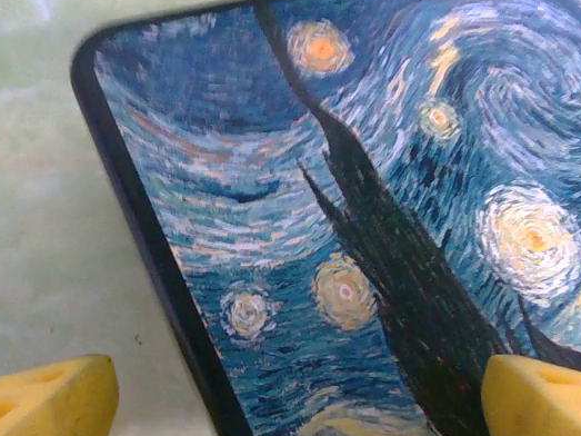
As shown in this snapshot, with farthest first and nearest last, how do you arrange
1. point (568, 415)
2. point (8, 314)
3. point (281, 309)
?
point (8, 314) > point (281, 309) > point (568, 415)

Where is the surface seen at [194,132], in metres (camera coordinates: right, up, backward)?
(-0.021, 0.018, -0.095)

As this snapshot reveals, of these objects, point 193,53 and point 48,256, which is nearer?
point 193,53

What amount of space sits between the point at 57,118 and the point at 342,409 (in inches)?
6.21

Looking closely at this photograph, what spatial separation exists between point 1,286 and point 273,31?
0.414 feet

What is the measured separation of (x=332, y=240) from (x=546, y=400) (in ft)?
0.156

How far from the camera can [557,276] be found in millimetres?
104

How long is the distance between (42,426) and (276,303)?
0.044 meters

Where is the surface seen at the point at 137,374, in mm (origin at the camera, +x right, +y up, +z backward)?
(-54, -54, -152)

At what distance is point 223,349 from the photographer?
8.2cm

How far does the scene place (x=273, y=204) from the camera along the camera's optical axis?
0.308 ft

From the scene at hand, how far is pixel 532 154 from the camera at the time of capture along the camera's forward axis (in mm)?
116

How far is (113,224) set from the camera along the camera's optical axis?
0.547 feet

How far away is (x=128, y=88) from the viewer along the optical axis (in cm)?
9.4

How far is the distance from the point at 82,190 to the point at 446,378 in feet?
0.470

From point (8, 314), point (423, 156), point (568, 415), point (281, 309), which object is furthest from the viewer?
point (8, 314)

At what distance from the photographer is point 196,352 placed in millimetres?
82

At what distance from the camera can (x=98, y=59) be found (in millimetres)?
95

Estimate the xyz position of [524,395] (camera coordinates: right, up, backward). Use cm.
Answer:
(4.2, -3.2, -7.8)

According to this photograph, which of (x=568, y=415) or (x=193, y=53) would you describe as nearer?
(x=568, y=415)

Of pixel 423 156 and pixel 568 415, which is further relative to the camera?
pixel 423 156

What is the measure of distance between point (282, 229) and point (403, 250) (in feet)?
0.092

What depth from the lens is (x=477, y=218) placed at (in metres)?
0.105
